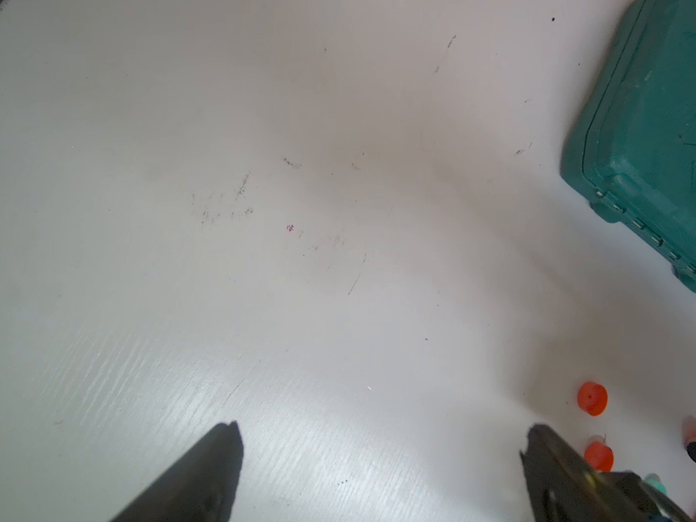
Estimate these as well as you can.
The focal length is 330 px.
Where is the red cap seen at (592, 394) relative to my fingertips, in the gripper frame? right: 18.9 centimeters, down: 15.2 centimeters, forward: 15.0 centimeters
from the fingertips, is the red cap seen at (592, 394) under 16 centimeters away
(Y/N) N
